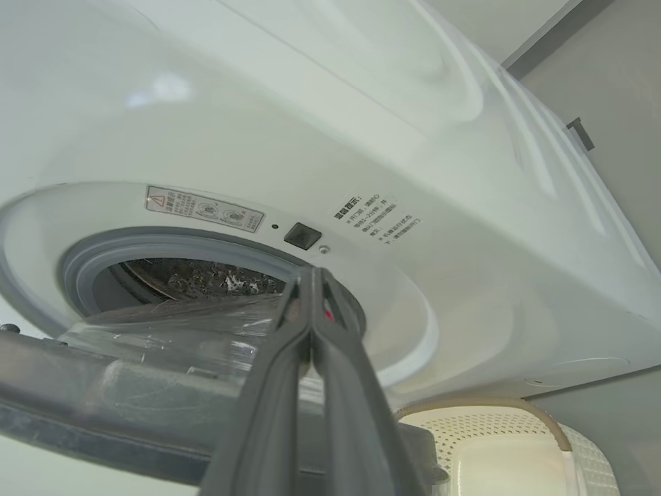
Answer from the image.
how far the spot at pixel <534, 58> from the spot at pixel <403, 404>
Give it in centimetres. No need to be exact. 76 cm.
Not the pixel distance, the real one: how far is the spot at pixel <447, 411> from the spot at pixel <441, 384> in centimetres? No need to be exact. 9 cm.
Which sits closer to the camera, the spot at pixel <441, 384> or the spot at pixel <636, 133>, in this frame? The spot at pixel <441, 384>.
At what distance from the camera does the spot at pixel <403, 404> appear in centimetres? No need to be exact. 49 cm.
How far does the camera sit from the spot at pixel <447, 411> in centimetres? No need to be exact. 47 cm.
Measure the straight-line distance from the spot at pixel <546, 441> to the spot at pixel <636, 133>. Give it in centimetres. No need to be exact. 47 cm.
